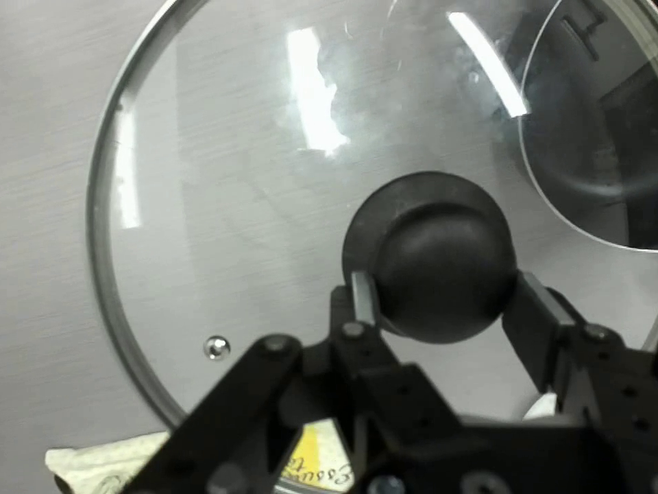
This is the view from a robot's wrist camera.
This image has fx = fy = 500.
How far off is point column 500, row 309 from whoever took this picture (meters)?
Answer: 0.162
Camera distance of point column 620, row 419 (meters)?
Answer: 0.088
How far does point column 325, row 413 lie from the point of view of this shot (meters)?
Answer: 0.119
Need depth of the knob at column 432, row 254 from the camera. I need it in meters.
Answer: 0.156
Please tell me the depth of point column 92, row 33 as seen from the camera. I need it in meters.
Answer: 0.484
